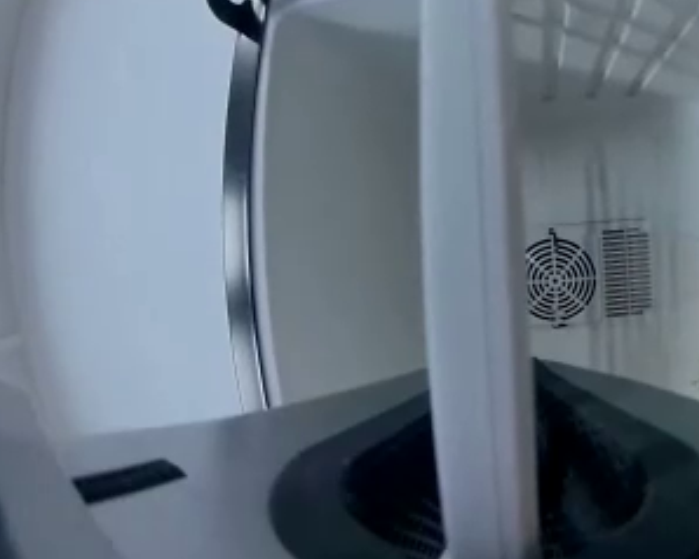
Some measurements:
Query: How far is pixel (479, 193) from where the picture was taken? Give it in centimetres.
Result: 6.3
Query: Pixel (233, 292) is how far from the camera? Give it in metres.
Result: 0.197
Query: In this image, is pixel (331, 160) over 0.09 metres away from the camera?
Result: yes
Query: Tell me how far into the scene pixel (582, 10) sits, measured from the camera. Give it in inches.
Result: 4.8
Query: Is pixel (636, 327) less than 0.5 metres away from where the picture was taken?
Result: yes
